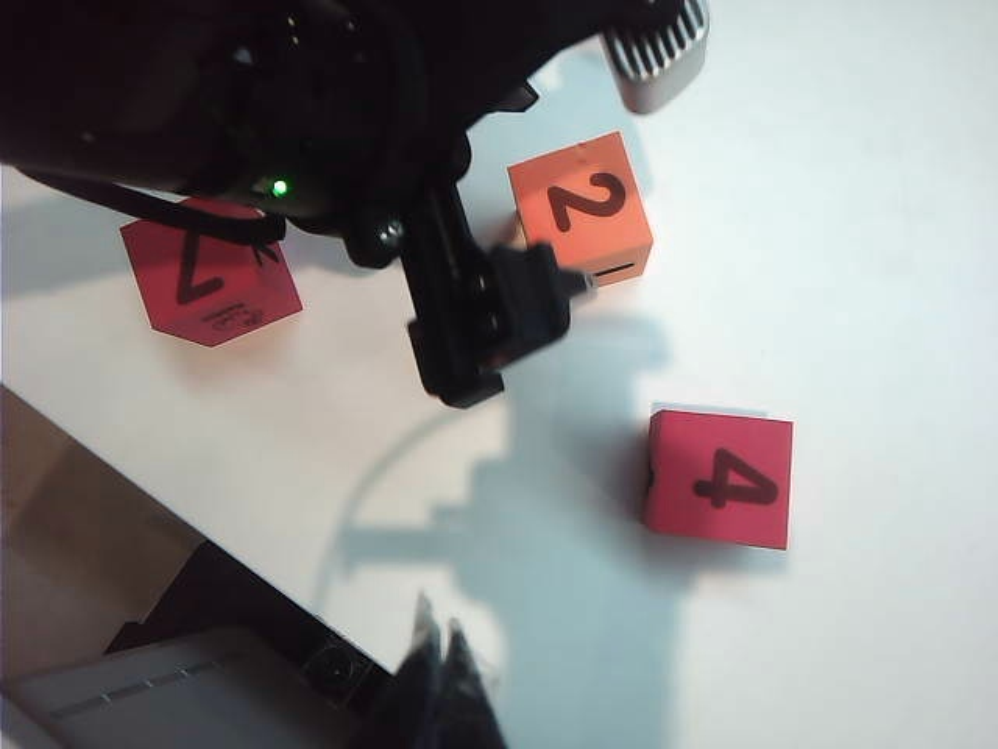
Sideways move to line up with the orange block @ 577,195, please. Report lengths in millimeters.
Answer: Just about 33 millimeters right.
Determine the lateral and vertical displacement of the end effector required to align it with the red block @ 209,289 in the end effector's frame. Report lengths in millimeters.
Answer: Shift 125 millimeters left and 49 millimeters down.
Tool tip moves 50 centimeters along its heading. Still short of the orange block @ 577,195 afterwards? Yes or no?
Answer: no
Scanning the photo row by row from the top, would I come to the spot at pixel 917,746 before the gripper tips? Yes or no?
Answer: No.
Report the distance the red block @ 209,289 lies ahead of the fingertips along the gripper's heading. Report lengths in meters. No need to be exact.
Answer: 0.22 meters in the pointing direction.
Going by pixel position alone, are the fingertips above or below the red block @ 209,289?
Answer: In the image, the fingertips are below the red block @ 209,289.
